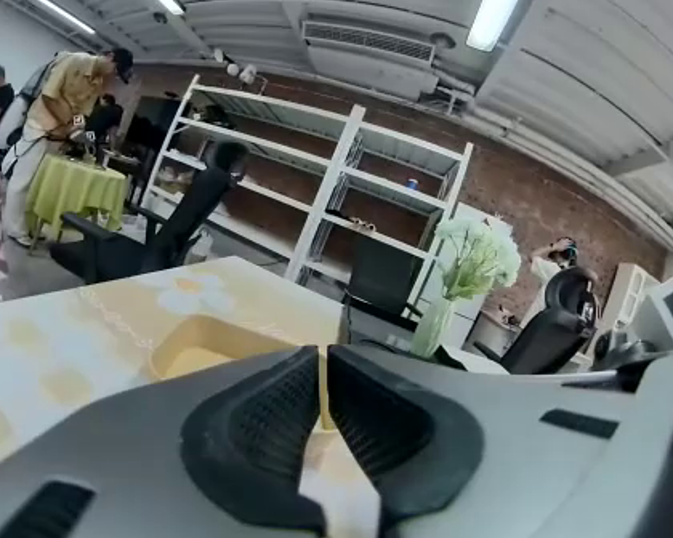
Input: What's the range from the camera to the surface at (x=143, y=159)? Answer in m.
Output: Roughly 2.53 m.
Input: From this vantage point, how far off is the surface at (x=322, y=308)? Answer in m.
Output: Roughly 0.55 m.
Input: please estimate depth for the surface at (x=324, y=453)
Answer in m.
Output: Roughly 0.19 m.
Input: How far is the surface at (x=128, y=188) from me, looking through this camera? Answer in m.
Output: Roughly 2.60 m.
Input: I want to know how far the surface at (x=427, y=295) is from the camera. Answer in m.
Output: Roughly 1.92 m.
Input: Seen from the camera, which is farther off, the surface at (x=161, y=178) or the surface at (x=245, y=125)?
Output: The surface at (x=245, y=125).
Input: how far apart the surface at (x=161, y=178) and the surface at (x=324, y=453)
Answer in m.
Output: Roughly 2.99 m.
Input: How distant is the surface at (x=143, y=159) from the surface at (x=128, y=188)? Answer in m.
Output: Roughly 0.47 m.
